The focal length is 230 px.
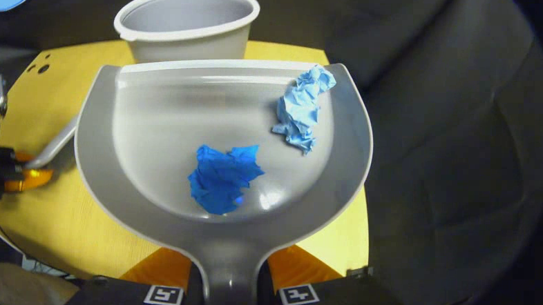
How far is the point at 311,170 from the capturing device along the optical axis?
0.164m

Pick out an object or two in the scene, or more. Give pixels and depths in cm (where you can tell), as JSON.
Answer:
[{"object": "dark blue paper wad", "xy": [224, 176], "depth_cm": 15.0}, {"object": "grey dustpan", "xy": [142, 110], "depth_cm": 15.2}, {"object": "white ribbed garbage bin", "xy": [187, 23]}, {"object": "light blue paper wad", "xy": [302, 108], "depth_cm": 16.8}]

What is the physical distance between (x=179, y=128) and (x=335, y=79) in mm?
138

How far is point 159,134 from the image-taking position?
152mm

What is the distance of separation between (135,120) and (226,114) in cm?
7.5

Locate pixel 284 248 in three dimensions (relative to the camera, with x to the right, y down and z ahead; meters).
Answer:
(0.010, 0.062, 0.116)

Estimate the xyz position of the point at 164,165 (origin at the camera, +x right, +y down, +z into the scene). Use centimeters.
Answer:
(-7.8, 1.2, 14.7)

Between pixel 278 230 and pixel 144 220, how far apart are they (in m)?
0.082

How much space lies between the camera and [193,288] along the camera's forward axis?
75mm

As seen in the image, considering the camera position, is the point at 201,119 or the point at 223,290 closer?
the point at 223,290

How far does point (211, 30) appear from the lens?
0.188m

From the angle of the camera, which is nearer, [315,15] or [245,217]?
[245,217]

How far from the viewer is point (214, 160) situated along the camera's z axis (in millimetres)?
151

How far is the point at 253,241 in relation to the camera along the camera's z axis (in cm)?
11.9

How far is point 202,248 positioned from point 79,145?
0.104 metres

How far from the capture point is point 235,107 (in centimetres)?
16.7

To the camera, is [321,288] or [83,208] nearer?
[321,288]

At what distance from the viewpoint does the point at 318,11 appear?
388 mm
